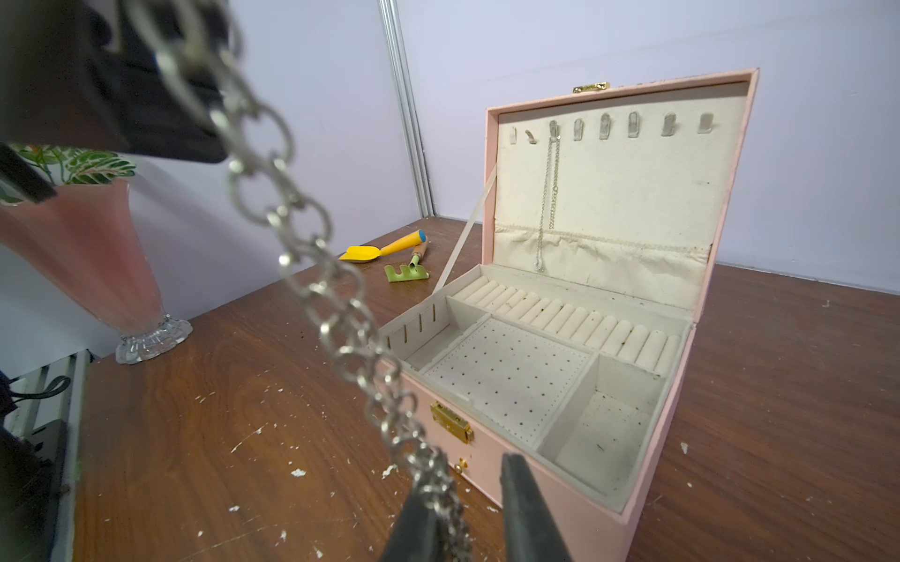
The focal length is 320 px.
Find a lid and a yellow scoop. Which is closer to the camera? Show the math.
Lid: at (604, 209), depth ≈ 31.1 cm
Yellow scoop: at (357, 252), depth ≈ 71.5 cm
Comparison: 31.1 < 71.5
Closer: lid
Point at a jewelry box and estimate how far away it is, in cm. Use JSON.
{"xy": [542, 352], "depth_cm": 27.2}
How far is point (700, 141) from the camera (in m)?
0.25
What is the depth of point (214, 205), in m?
0.58
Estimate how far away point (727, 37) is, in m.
0.40
